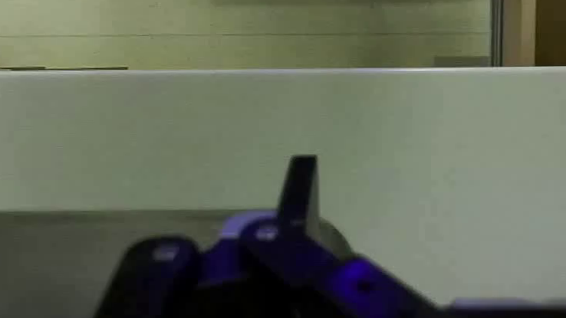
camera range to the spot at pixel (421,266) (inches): 16
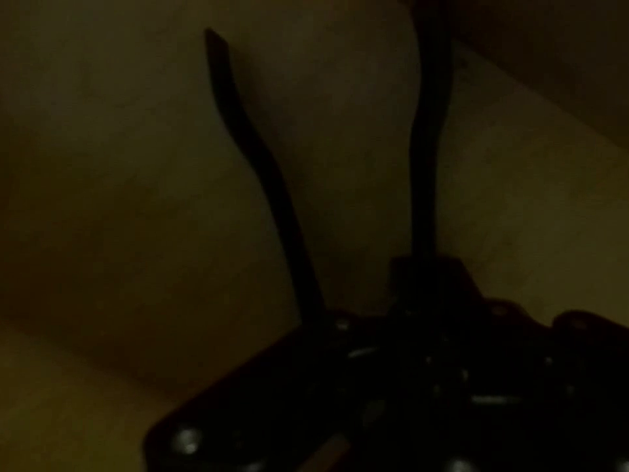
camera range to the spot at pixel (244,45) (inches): 6
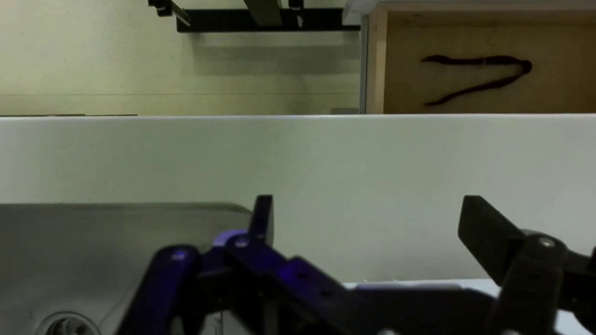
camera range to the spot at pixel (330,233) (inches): 16
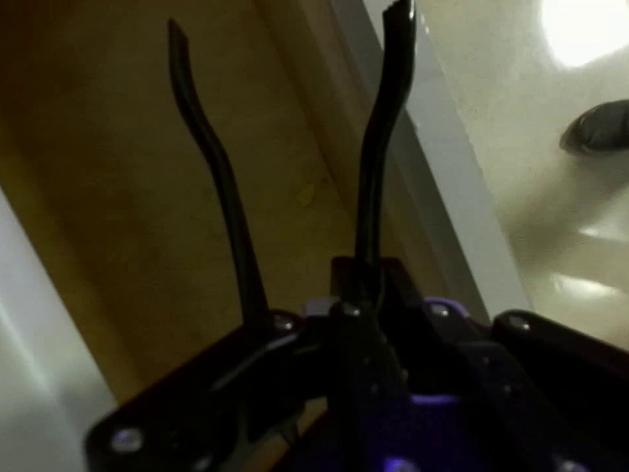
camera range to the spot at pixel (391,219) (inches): 9
